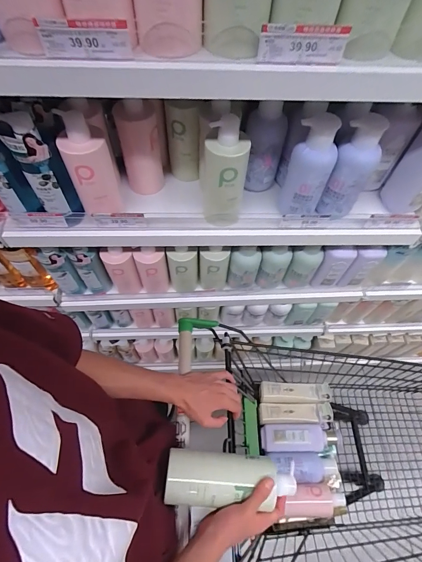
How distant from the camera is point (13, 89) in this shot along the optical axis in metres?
0.377

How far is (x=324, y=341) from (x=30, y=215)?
1098mm

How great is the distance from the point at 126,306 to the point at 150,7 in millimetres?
703

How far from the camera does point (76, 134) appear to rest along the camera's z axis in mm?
510

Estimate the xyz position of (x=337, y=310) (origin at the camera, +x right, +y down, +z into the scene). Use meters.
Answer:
(0.472, 0.109, 1.181)

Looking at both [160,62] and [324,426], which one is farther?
[324,426]

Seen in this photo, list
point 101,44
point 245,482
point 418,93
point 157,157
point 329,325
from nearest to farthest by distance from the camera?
point 101,44, point 418,93, point 245,482, point 157,157, point 329,325

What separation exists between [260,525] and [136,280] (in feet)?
1.933

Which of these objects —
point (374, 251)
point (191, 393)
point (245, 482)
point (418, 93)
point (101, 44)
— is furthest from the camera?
point (374, 251)

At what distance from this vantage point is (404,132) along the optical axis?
0.606 metres

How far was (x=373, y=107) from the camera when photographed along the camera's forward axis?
0.567 m

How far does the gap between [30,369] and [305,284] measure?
28.78 inches

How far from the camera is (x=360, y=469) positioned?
1001 mm

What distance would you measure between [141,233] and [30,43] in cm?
34.5

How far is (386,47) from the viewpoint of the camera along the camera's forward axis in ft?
1.303

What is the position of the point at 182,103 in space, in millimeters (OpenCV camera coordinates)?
(-51, -321, 575)

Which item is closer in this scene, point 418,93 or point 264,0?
point 264,0

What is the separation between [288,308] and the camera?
109.5 centimetres

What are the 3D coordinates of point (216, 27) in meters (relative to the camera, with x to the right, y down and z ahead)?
(0.007, -0.286, 0.359)

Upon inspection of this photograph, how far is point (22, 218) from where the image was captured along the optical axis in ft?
2.001

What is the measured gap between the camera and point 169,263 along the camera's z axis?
2.592ft

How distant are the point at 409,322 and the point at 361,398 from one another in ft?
1.232
